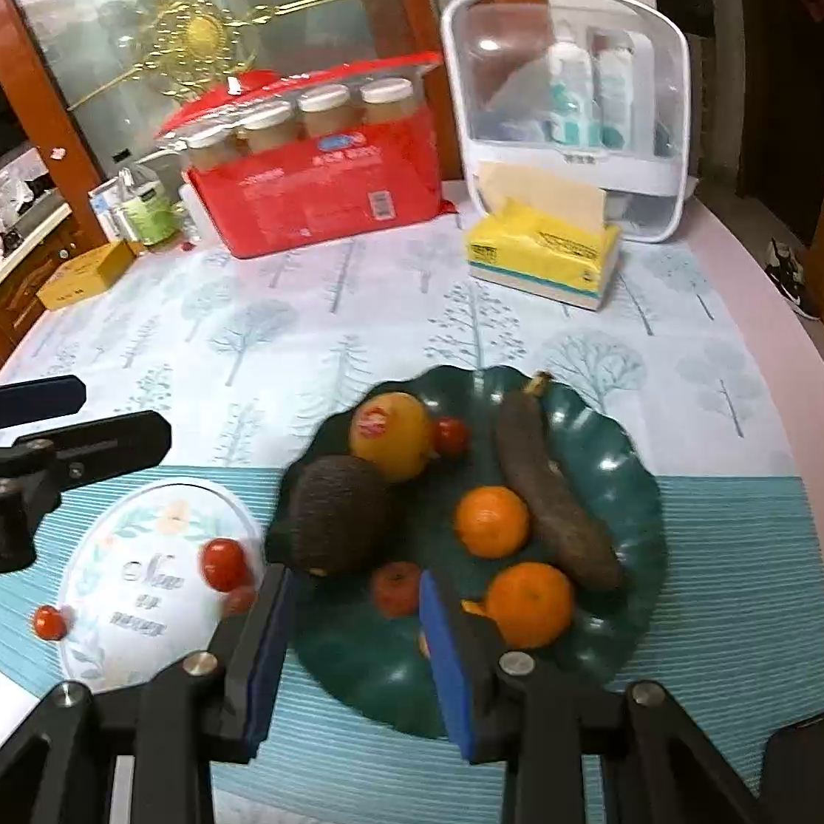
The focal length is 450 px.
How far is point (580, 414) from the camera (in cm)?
27.2
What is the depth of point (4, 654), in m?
0.292
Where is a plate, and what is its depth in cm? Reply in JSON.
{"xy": [138, 603], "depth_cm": 29.7}
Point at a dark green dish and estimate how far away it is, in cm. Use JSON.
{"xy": [363, 656], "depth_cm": 23.2}
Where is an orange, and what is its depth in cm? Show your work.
Pixel: (491, 523)
Endpoints: (454, 522), (529, 522)
Apparent size = 529 - 454 = 75 px
Physical size ~ 4.1 cm
Depth = focal length * physical size / apparent size = 450 * 4.1 / 75 = 24.6 cm
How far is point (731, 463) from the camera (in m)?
0.243
